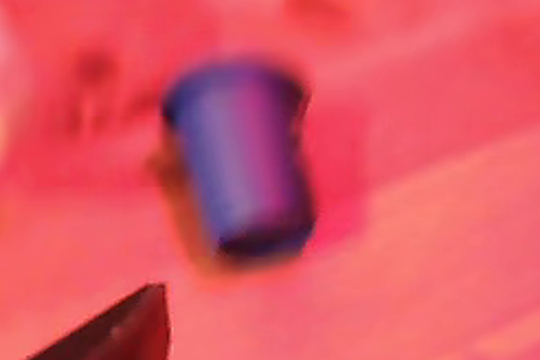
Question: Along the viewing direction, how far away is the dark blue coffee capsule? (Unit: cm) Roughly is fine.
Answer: Around 22 cm.

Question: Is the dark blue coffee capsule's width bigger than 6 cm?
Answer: No.

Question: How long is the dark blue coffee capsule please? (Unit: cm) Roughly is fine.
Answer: Around 4 cm.

